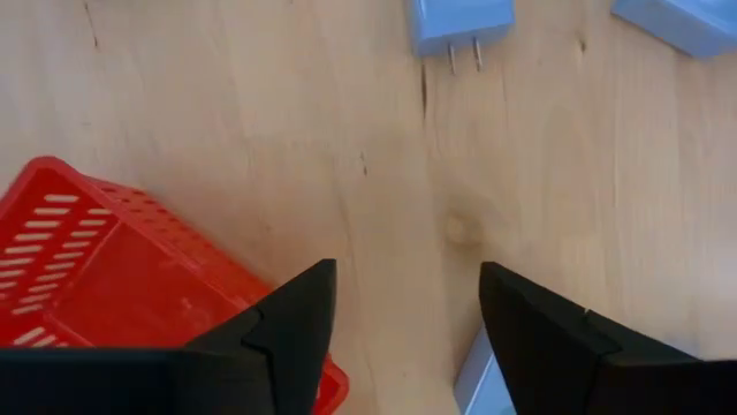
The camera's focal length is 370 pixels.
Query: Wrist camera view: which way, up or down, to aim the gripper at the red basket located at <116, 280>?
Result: Down
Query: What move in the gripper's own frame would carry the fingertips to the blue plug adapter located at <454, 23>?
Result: Right: 27 millimetres / up: 78 millimetres / forward: 91 millimetres
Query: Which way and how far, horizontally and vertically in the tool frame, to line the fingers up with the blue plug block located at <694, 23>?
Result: Right: 145 millimetres / up: 80 millimetres
